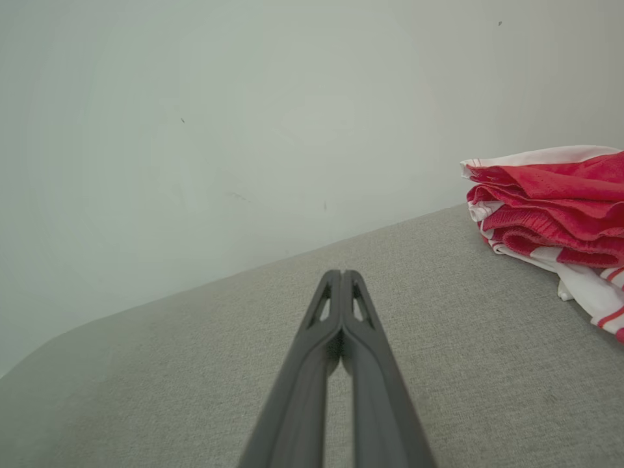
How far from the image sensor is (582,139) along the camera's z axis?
0.54 meters

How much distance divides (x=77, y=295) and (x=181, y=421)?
0.76m

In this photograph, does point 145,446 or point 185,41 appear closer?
point 145,446

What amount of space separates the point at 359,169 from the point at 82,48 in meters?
0.55

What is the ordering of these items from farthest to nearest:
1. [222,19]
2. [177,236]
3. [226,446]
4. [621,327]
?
[177,236] → [222,19] → [226,446] → [621,327]

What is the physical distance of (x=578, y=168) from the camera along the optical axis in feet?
0.89

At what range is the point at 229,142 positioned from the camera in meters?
0.66

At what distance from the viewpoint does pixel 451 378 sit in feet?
0.65

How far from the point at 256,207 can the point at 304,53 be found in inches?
11.69

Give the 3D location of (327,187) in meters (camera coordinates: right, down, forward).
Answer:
(0.030, -0.094, 0.653)

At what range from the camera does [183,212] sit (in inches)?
28.65

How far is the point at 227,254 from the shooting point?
747 millimetres

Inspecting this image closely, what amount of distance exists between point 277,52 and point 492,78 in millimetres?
371

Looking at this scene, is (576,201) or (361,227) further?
(361,227)

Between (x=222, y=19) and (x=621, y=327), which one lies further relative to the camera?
(x=222, y=19)

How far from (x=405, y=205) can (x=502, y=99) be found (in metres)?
0.25

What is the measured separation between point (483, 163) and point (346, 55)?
15.31 inches

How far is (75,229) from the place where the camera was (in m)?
0.79

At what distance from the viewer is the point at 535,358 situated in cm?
18.4

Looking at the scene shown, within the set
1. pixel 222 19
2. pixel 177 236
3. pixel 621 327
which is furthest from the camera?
pixel 177 236

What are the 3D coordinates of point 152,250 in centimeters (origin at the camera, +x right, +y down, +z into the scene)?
(-36.5, 3.9, 77.7)

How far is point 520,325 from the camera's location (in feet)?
0.68

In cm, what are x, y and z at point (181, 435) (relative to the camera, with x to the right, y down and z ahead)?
(-11.0, 17.0, 26.9)
